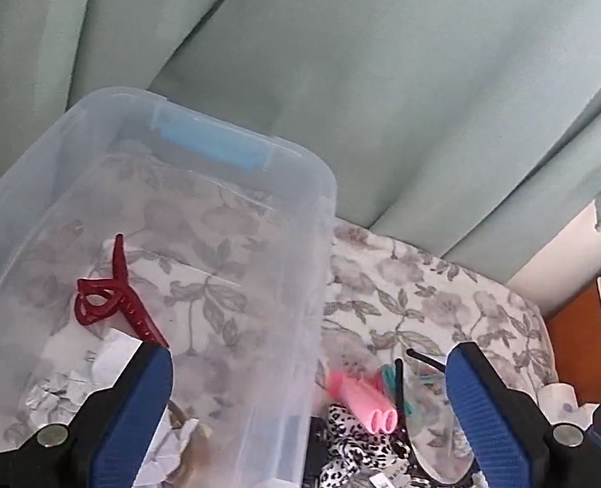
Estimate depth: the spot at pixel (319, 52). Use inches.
The depth is 14.5 inches.
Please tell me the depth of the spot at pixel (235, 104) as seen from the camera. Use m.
It's 0.431 metres away.
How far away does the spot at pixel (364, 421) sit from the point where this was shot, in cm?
About 30.9 centimetres.
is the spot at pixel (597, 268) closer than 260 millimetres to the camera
No
